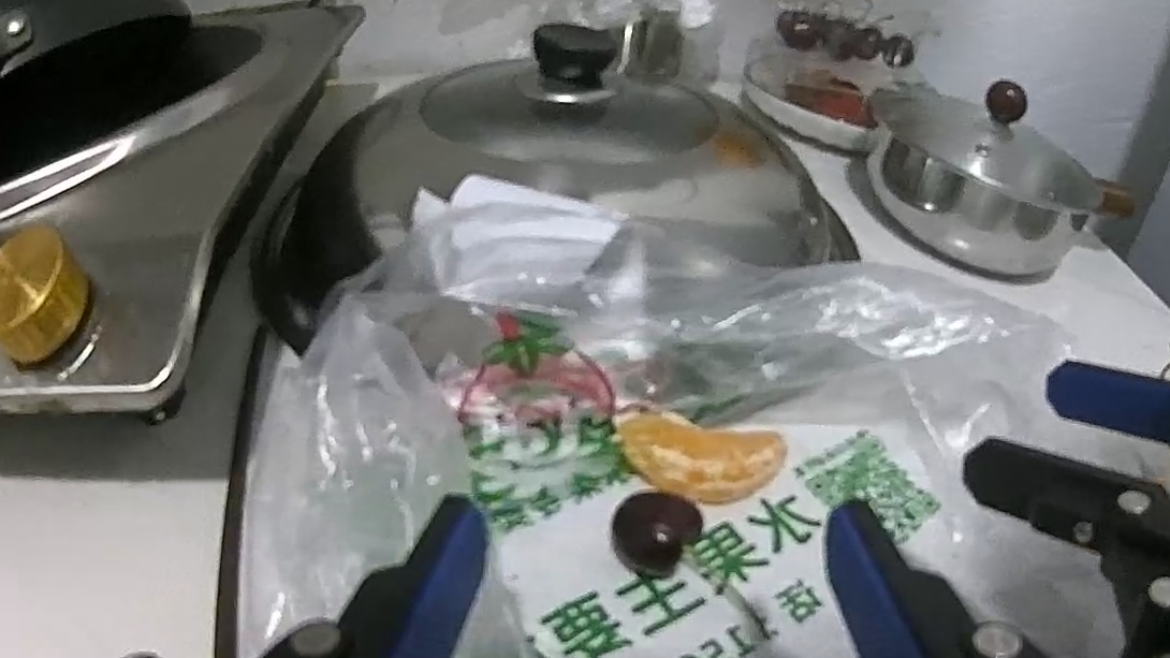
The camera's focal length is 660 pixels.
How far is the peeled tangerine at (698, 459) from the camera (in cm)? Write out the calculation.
Real span ≈ 5.5 cm
Edges: (622, 446), (777, 474)
Apparent span = √((777 - 622)² + (474 - 446)²) = 158 px
Depth = focal length × real span / apparent span = 660 × 5.5 / 158 = 23.0 cm
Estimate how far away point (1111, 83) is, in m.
0.660
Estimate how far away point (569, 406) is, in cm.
21.8
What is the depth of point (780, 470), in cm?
23.8
